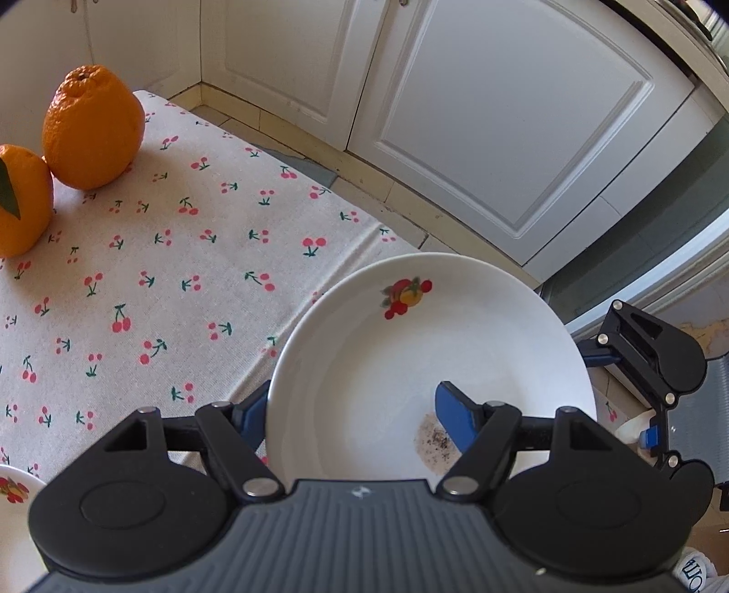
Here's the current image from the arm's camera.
the surface at 578,435 depth (from camera) - 7.9 centimetres
3D dist the surface at 578,435 to the surface at 622,396 - 121.9 centimetres
the surface at 345,461 range from camera - 13.9 centimetres
the surface at 411,247 / the surface at 365,127 distance - 69.9 centimetres
the surface at 365,127 farther than the surface at 411,247 by - 56.0 centimetres
the surface at 215,71–the surface at 345,461 distance - 120.0 centimetres
